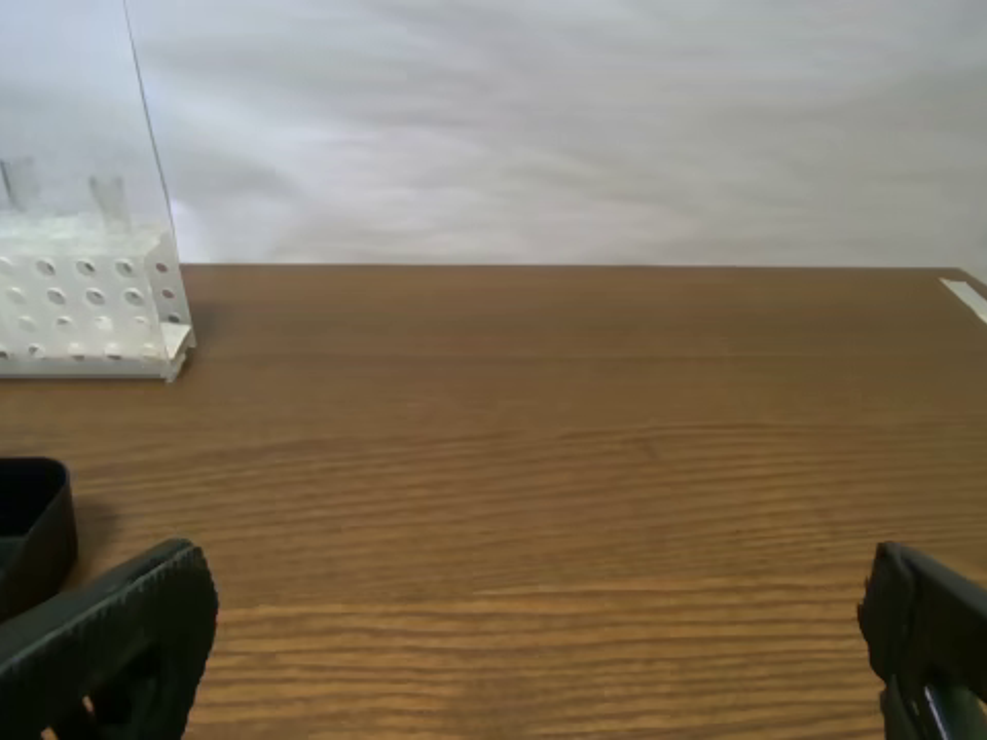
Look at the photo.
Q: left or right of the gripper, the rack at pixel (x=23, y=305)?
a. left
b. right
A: a
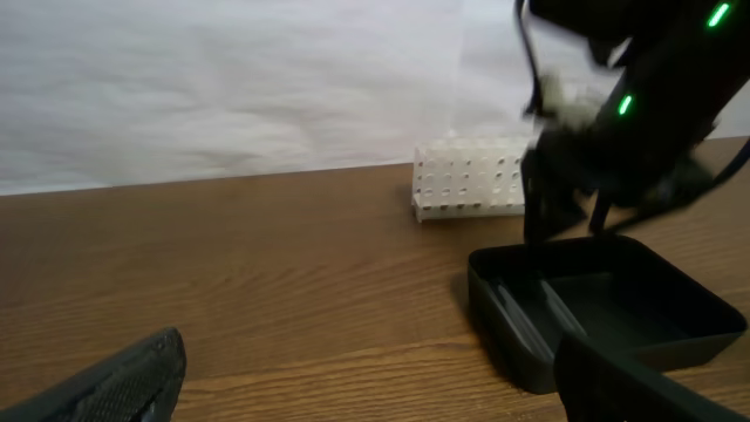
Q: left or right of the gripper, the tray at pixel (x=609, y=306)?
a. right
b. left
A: a
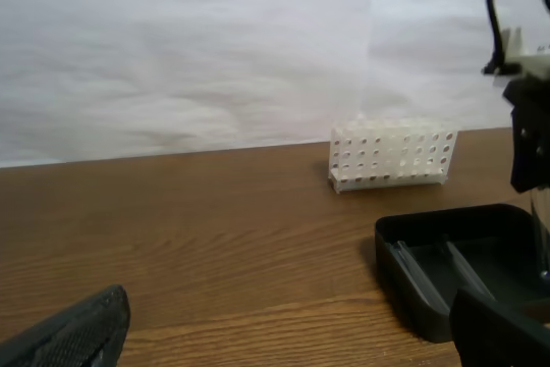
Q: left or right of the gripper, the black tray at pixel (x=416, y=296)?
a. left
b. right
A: b
